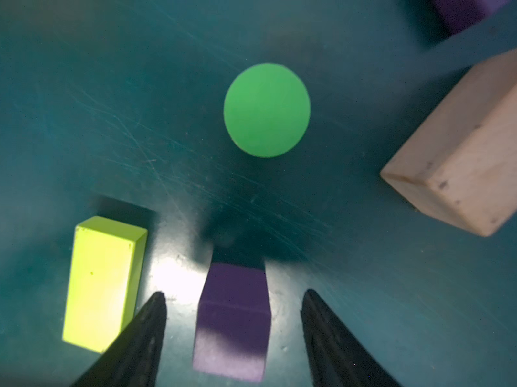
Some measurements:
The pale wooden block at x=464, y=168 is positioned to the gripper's right.
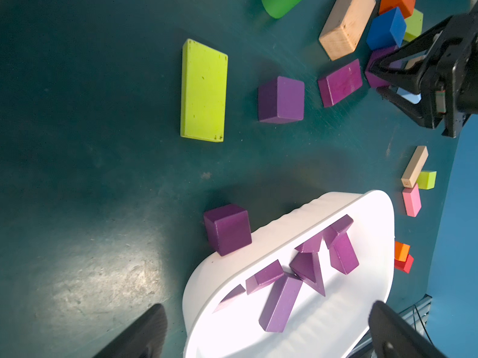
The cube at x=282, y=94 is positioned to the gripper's right.
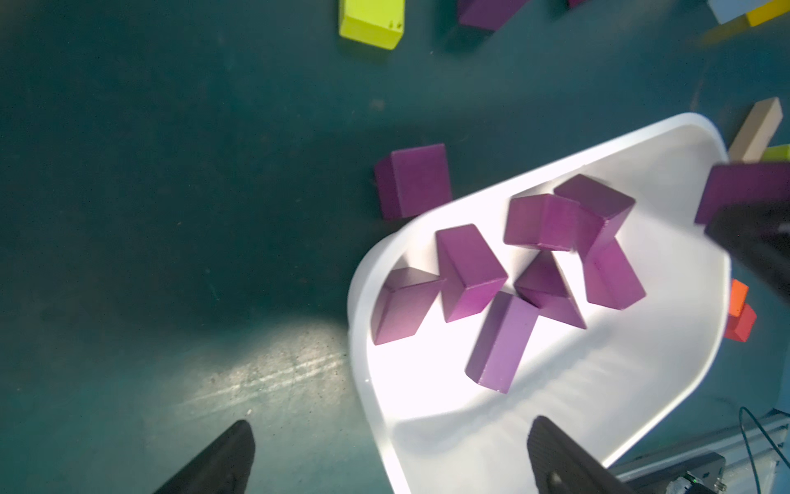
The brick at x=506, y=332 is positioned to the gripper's right.
